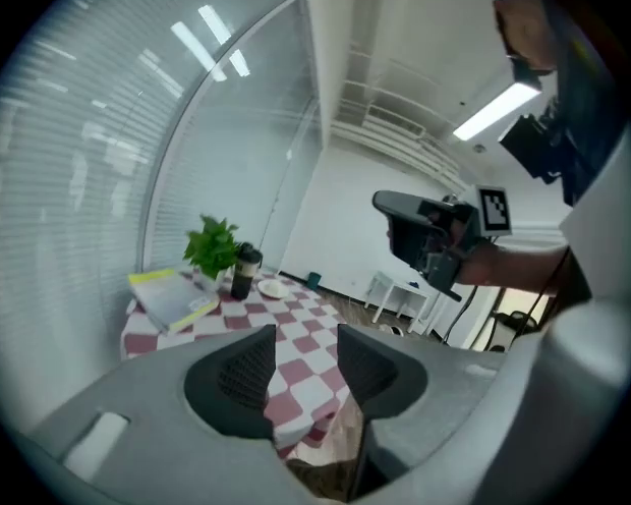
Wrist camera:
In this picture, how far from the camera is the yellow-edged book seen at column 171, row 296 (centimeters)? 35.4 cm
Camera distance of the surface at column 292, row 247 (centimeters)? 264.0 cm
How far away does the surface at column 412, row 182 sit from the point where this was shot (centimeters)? 244.2 cm
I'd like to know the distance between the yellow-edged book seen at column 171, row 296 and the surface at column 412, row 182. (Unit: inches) 133.4 in
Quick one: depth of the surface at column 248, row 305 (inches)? 20.7 in
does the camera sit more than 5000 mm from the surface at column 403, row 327 nope
